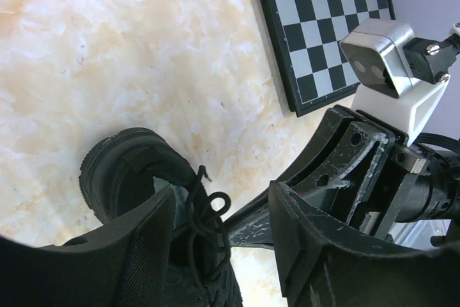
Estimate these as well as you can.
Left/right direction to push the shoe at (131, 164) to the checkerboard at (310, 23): right.
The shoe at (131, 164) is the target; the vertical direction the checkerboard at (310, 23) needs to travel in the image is down.
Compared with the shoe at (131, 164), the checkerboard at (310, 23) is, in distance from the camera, farther.
